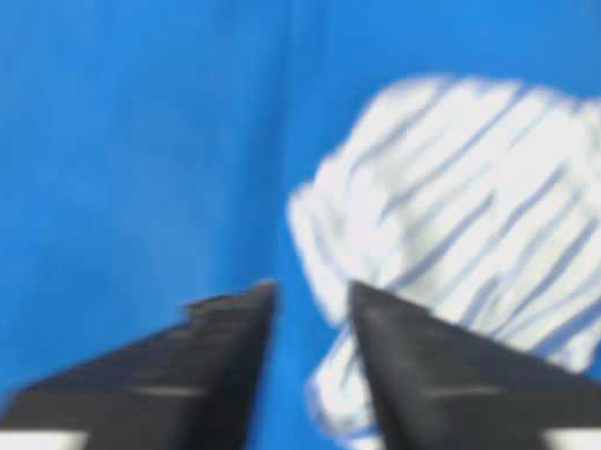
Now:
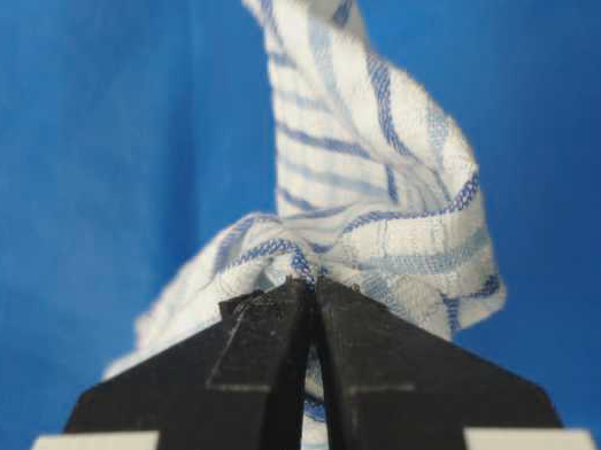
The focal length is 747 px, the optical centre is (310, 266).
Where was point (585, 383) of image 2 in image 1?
out of view
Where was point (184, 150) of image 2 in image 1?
[280, 87]
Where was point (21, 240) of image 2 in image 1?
[96, 159]
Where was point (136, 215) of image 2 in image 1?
[221, 144]
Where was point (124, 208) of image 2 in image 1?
[210, 136]
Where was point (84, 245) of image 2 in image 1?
[162, 169]
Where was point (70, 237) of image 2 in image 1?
[148, 160]
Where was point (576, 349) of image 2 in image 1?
out of view
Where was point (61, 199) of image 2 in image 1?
[144, 123]
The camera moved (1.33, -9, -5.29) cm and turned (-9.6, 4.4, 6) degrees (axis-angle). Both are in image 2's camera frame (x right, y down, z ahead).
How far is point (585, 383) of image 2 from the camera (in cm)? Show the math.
Match in image 1: out of view, so can't triangulate
Depth by eye ≈ 37.7 cm
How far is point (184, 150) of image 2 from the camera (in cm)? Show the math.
Match in image 1: (280, 87)
Lens distortion: small
With the camera's turn undone = (280, 87) rotated by (9.6, -4.4, -6) degrees = (192, -46)
Shift in y = -46 − 150 = -196 px
Pixels from centre = -46 − 266 = -312 px
Depth = (focal length × move down − pixels from centre × move ahead) / shift = (747 × (-9) − (-312) × (-5.29)) / (-196) = (-6723 − 1650.48) / (-196) = -8373.48 / (-196) = 42.7 cm
